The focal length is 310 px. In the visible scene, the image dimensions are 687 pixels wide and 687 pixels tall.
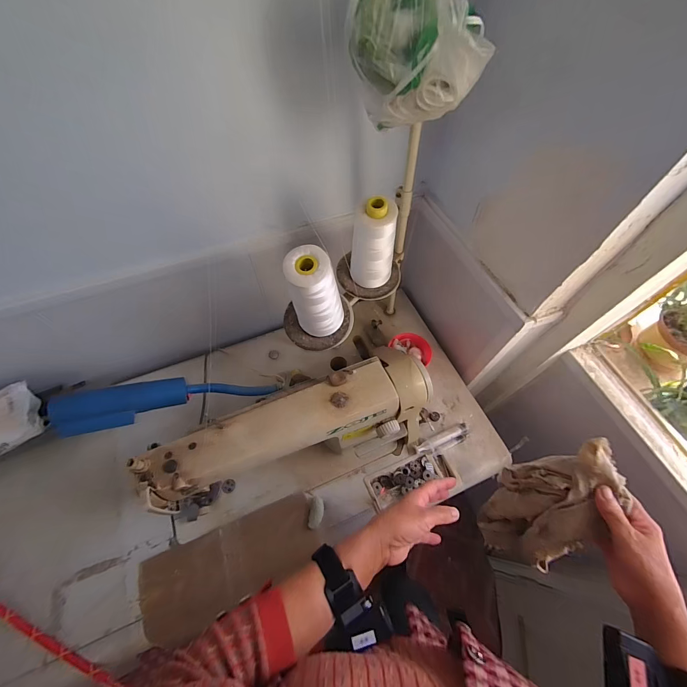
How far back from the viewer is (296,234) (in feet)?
2.151

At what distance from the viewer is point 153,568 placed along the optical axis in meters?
0.578

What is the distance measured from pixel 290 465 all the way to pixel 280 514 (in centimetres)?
9.1

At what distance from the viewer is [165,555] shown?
1.933 feet

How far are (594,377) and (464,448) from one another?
279 millimetres

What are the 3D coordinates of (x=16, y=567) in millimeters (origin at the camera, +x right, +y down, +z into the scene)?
(-634, 433, 602)

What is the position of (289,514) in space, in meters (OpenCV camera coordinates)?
(-0.106, 0.336, 0.613)

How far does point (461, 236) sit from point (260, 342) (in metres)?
0.531

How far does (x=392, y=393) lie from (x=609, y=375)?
425 mm

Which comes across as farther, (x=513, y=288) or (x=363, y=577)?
(x=513, y=288)

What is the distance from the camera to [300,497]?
0.627m

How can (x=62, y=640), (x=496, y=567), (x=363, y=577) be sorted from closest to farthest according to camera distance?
(x=363, y=577)
(x=62, y=640)
(x=496, y=567)

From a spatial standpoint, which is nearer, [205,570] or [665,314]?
[205,570]

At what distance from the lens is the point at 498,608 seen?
110.0 cm

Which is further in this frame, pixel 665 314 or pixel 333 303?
pixel 665 314

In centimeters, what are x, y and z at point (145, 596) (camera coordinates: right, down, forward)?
(-35.4, 45.2, 55.7)

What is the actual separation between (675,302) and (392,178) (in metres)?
1.547

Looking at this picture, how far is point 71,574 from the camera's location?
572 mm

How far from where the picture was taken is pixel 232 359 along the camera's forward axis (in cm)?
76.3

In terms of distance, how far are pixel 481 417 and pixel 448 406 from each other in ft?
0.242

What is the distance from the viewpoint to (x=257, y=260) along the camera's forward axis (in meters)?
0.684

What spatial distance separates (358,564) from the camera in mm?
343

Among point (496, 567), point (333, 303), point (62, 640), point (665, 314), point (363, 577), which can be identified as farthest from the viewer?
point (665, 314)
